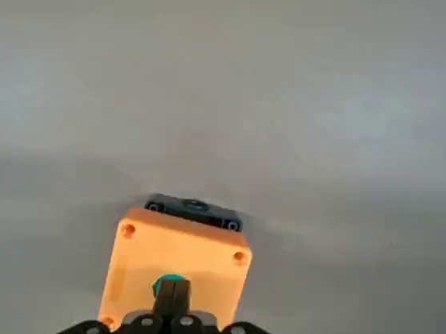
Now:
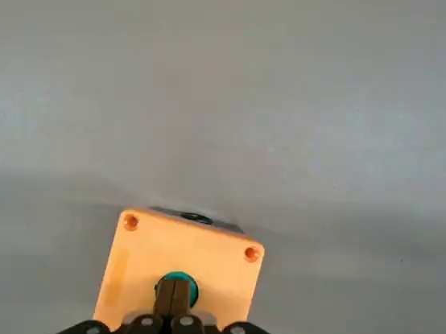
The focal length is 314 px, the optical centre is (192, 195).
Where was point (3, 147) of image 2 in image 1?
[13, 140]
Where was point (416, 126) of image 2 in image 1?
[408, 113]
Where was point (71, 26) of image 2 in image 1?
[72, 23]
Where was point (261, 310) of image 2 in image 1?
[256, 289]
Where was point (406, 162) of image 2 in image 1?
[397, 148]
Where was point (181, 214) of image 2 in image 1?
[181, 202]
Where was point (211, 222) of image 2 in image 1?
[209, 209]
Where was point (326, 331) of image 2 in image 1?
[318, 308]
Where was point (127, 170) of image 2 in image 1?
[129, 160]
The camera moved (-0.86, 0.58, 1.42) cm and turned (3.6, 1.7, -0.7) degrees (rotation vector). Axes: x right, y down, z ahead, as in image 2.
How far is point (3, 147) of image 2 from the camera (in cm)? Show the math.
In image 1: (13, 140)
Lens distortion: small
Corrected for the turn = (13, 140) rotated by (-3.6, -1.7, 0.7) degrees = (3, 157)
Parallax in y = 157 - 147 = 10 px
Pixels from centre = 157 - 195 = -38 px
Depth = (focal length × move down - pixels from centre × move ahead) / parallax = (314 × 0.58 - (-38) × 1.42) / 10 = (182.12 - (-53.96)) / 10 = 236.08 / 10 = 23.6 cm
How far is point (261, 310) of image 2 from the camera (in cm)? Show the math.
In image 1: (256, 289)
Lens distortion: small
Corrected for the turn = (256, 289) rotated by (-3.6, -1.7, 0.7) degrees = (246, 311)
Parallax in x = 246 - 261 = -15 px
Pixels from centre = 246 - 192 = 54 px
Depth = (focal length × move right - pixels from centre × move ahead) / parallax = (314 × (-0.86) - 54 × 1.42) / (-15) = (-270.04 - 76.68) / (-15) = -346.72 / (-15) = 23.1 cm
